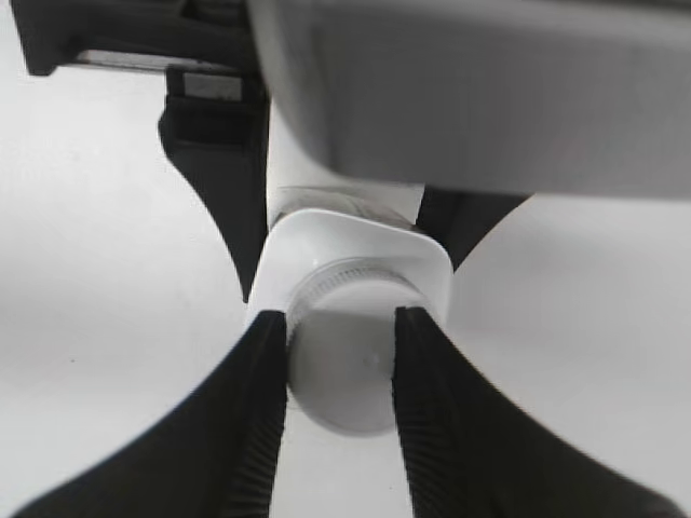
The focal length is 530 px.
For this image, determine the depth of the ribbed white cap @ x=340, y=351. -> 11.3 cm
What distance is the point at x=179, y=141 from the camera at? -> 11.9 cm
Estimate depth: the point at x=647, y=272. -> 26.0 cm
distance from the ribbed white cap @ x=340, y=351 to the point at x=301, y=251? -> 3.3 cm
